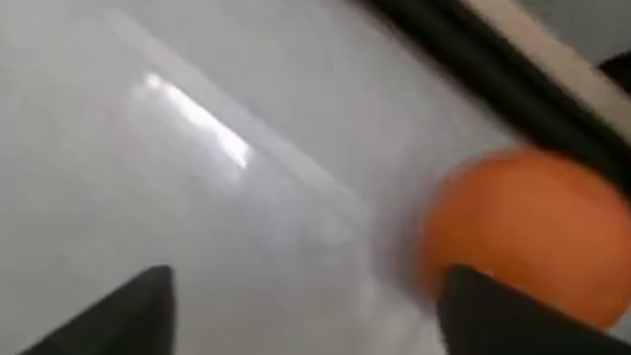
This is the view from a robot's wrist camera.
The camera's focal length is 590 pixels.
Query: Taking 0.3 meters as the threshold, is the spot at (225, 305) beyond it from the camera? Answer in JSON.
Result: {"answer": false}
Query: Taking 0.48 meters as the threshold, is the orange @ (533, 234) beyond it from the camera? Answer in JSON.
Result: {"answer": false}
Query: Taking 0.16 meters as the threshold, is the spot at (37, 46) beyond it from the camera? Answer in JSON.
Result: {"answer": true}
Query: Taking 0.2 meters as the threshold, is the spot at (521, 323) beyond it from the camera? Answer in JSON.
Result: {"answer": false}
